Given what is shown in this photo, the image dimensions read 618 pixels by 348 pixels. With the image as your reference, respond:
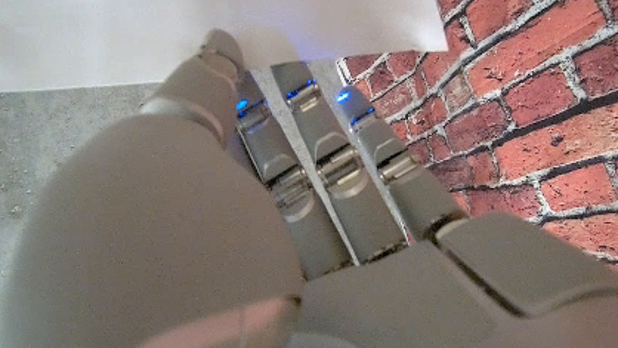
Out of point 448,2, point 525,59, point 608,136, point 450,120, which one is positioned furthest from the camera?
point 450,120

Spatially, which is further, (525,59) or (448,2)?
(448,2)

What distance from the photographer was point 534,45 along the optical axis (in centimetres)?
45.4

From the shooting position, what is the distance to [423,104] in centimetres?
74.0

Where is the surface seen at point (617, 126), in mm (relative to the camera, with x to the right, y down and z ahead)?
(381, -53, 399)

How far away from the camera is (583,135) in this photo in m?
0.43

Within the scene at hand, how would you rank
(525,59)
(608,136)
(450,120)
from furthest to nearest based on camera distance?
(450,120) > (525,59) > (608,136)

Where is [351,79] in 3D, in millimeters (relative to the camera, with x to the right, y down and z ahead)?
(120, -243, 932)

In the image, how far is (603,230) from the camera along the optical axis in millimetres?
444

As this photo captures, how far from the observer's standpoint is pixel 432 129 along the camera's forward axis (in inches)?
28.42

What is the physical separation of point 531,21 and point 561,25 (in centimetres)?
3.7

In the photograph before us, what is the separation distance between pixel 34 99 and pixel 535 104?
968 mm

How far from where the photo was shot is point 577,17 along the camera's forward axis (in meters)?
0.41

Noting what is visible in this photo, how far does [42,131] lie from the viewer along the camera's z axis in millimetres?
739

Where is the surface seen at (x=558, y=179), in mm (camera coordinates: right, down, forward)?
(366, 8, 474)

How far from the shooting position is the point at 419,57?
0.69 metres

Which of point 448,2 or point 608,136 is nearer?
point 608,136

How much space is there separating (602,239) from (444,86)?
0.34 meters

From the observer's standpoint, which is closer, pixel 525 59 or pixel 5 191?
pixel 525 59

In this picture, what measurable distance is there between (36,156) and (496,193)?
3.118 ft

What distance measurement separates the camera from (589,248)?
0.47 metres

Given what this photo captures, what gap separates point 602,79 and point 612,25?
5.6cm

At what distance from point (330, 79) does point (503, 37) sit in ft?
1.67
